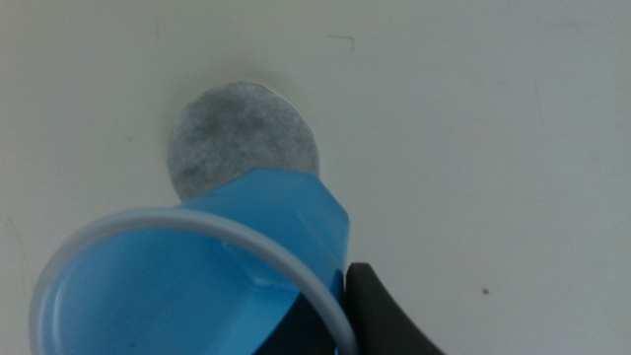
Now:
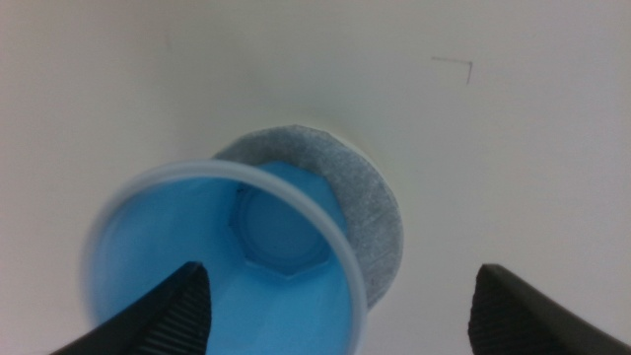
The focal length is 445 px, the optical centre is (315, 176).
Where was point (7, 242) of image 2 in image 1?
[29, 177]
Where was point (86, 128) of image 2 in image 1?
[91, 87]
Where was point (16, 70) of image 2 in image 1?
[41, 46]
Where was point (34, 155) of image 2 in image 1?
[52, 108]
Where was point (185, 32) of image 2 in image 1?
[163, 15]
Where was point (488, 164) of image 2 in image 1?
[376, 104]
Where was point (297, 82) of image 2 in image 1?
[240, 48]
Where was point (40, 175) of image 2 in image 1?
[57, 123]
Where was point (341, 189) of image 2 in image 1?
[275, 125]
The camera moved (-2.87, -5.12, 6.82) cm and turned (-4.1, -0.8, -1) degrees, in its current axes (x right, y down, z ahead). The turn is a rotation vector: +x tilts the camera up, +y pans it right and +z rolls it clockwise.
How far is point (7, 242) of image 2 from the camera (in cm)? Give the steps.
Same point in image 1: (29, 177)
Lens distortion: small
With the camera's turn undone = (29, 177) rotated by (4.1, 0.8, 1) degrees = (37, 140)
Parallax in y = 140 - 242 = -102 px
Pixels from centre = 140 - 176 = -36 px
Depth = (focal length * move down - pixels from centre * move ahead) / parallax = (445 * (-5.12) - (-36) * 6.82) / (-102) = (-2278.4 - (-245.52)) / (-102) = -2032.88 / (-102) = 19.9 cm
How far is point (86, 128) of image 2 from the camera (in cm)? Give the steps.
Same point in image 1: (91, 87)
Lens distortion: small
With the camera's turn undone = (91, 87) rotated by (4.1, 0.8, 1) degrees = (97, 50)
Parallax in y = 50 - 128 = -78 px
Pixels from centre = 50 - 176 = -126 px
Depth = (focal length * move down - pixels from centre * move ahead) / parallax = (445 * (-5.12) - (-126) * 6.82) / (-78) = (-2278.4 - (-859.32)) / (-78) = -1419.08 / (-78) = 18.2 cm
